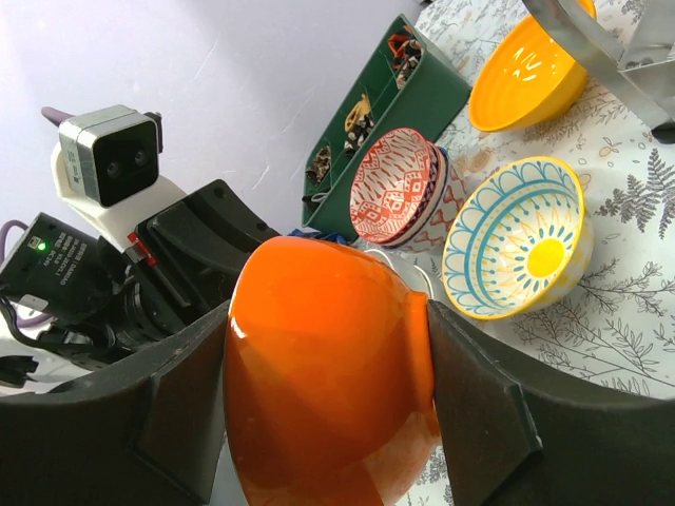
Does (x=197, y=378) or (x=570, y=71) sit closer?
(x=197, y=378)

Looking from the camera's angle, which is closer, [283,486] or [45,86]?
[283,486]

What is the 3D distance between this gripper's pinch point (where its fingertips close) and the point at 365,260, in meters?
0.022

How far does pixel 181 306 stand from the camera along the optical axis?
8.84 inches

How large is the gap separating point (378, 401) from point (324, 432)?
0.061 feet

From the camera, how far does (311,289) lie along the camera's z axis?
0.135 metres

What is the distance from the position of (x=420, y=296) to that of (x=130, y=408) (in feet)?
0.345

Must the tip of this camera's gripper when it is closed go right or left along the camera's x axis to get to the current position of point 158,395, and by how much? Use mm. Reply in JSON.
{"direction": "left", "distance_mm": 33}

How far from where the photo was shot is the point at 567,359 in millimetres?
270

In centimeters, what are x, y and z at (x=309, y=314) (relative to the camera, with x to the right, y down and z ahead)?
(-0.9, 1.8, 12.9)

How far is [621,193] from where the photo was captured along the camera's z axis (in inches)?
11.14

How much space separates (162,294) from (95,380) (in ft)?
0.493

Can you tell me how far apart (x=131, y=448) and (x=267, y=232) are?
178mm

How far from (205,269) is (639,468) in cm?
20.6

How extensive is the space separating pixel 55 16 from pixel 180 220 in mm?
709

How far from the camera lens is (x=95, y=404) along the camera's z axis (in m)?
0.060

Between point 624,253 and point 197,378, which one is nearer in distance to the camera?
point 197,378

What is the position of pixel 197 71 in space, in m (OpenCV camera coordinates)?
(-0.258, -0.343, 0.757)

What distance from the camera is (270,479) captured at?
0.119 m

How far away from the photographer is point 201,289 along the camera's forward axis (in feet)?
0.723

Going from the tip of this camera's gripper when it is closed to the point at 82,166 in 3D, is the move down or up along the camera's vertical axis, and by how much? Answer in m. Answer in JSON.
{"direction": "up", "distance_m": 0.064}

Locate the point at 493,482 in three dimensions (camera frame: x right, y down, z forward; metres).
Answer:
(0.031, 0.046, 0.083)

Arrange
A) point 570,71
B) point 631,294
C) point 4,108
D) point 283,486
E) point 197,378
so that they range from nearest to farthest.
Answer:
1. point 197,378
2. point 283,486
3. point 631,294
4. point 570,71
5. point 4,108

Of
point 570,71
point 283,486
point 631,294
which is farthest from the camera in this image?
point 570,71

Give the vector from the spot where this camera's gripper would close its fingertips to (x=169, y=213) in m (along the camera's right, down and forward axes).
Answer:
(-0.086, -0.042, 0.065)

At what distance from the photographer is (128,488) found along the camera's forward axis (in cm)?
7.0

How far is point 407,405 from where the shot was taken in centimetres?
13.1
